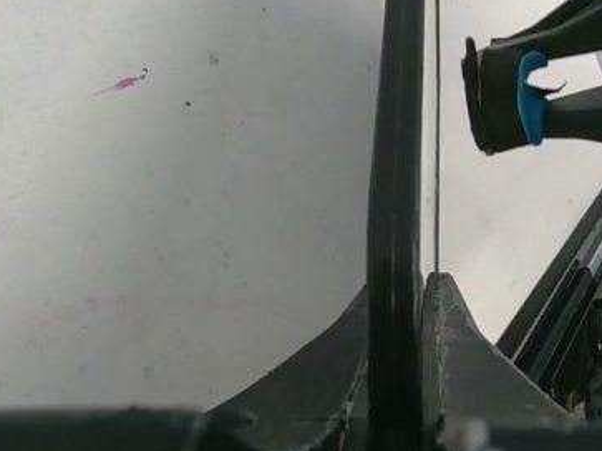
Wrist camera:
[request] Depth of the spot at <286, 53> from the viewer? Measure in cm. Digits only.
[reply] 32.2
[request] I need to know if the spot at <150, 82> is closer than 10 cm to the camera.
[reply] no
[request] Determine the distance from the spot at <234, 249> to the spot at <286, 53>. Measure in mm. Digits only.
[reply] 98
